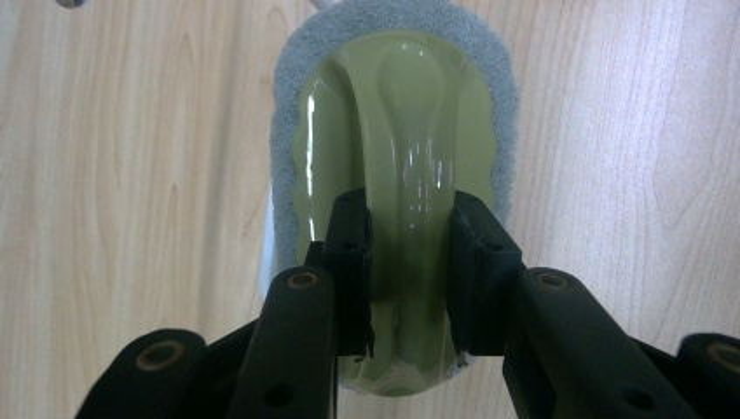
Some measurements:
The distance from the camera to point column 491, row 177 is one hundred thirty millimetres.
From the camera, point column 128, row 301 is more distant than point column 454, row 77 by one hundred sixty-seven millimetres.
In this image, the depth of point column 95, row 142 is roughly two hundred sixty-six millimetres.
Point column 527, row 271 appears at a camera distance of seventy-five millimetres.
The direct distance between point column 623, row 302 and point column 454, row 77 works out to one hundred fifty-five millimetres.
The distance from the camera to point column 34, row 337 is two hundred ninety-one millimetres.
